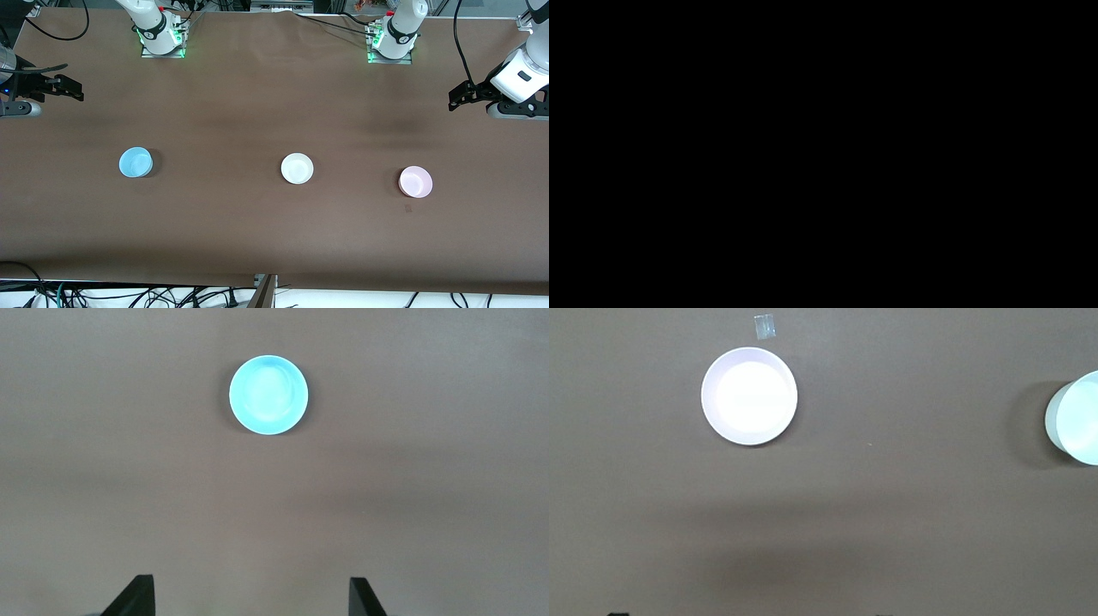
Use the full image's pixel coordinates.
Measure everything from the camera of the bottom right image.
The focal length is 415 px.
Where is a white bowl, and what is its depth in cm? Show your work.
Position in the image: (1086, 417)
Edges: (1080, 377), (1080, 462)
Span in pixels = 462 − 377 = 85 px
Real span ≈ 10.8 cm
Depth = focal length × real span / span in pixels = 415 × 10.8 / 85 = 52.7 cm
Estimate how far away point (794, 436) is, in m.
0.56
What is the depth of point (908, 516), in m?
0.57
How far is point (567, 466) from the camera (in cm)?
57.0
